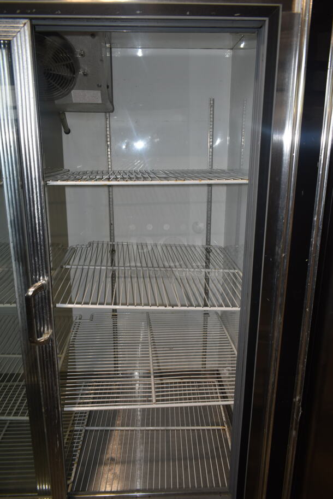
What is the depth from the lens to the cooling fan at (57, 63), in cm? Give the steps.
Opposite edges: (49, 32), (57, 100)
Real size parallel to the image plane ≈ 20.4 cm
Apparent size = √((57 − 49)² + (100 − 32)²) = 68 px
Focal length ≈ 370 px
Distance from the camera = focal length × real size ÷ apparent size = 370 × 20.4 ÷ 68 = 111.0 cm
